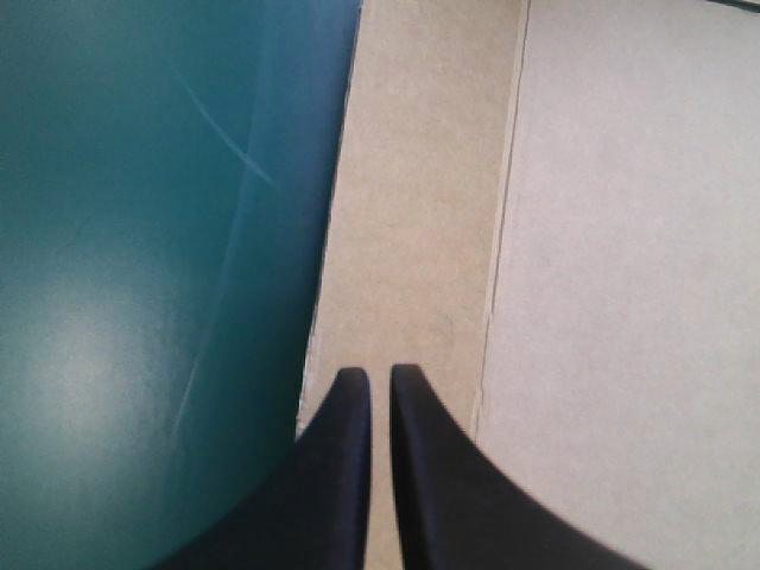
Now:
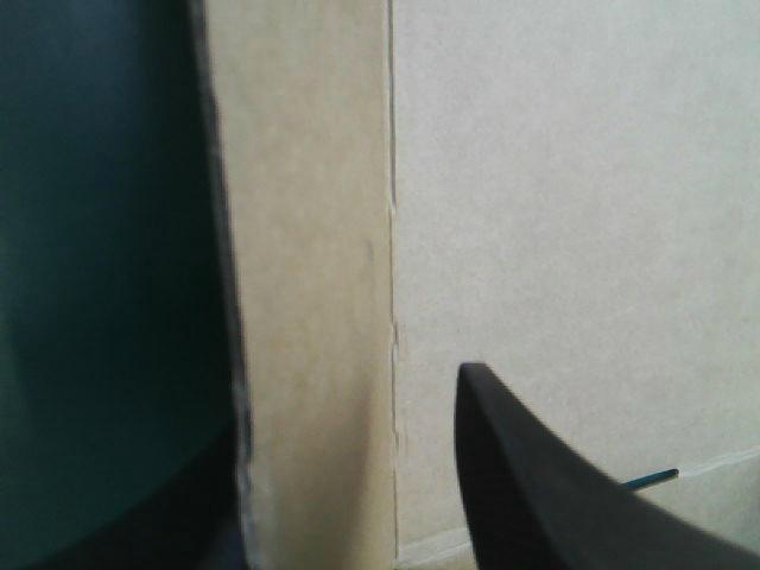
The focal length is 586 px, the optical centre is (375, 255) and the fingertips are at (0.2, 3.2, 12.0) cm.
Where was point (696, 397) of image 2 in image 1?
[734, 530]
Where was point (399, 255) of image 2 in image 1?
[491, 346]
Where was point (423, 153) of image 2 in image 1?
[515, 286]
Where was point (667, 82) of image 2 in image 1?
[701, 273]
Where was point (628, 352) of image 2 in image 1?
[667, 468]
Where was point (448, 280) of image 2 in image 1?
[523, 371]
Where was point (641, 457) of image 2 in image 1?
[677, 566]
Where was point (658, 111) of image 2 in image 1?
[693, 291]
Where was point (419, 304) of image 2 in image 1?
[501, 381]
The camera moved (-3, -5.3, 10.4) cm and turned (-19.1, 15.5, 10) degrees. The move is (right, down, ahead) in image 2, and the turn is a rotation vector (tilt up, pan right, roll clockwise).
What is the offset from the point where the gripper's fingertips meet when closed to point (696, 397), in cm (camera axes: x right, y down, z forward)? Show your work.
In image 1: (734, 530)
Lens distortion: small
Corrected for the turn = (734, 530) rotated by (19.1, -15.5, -10) degrees = (544, 259)
Parallax in x = 544 - 696 = -152 px
Pixels from centre = 544 - 375 = 169 px
Depth = (focal length * move right - pixels from centre * move ahead) / parallax = (586 * (-3) - 169 * 10.4) / (-152) = (-1758 - 1757.6) / (-152) = -3515.6 / (-152) = 23.1 cm
Right of the camera ≈ 12.5 cm
Down from the camera ≈ 5.5 cm
Offset = (right, down, depth) - fingertips = (12.5, 5.5, 23.1) - (0.2, 3.2, 12.0) = (12.3, 2.3, 11.1) cm
Is that point where the fingertips would close? no
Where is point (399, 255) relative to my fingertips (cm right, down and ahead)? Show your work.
In image 1: (491, 346)
Lens distortion: small
Corrected for the turn = (491, 346) rotated by (19.1, -15.5, -10) degrees = (327, 141)
Parallax in y = 141 - 255 = -114 px
Pixels from centre = 141 - 255 = -114 px
Depth = (focal length * move down - pixels from centre * move ahead) / parallax = (586 * (-5.3) - (-114) * 10.4) / (-114) = (-3105.8 - (-1185.6)) / (-114) = -1920.2 / (-114) = 16.8 cm
Right of the camera = (x - centre x) * depth / focal length = (399 - 375) * 16.8 / 586 = 0.7 cm
Down from the camera = (y - centre y) * depth / focal length = (255 - 255) * 16.8 / 586 = 0.0 cm
Offset = (right, down, depth) - fingertips = (0.7, 0.0, 16.8) - (0.2, 3.2, 12.0) = (0.5, -3.2, 4.8) cm
Is that point where the fingertips would close? no
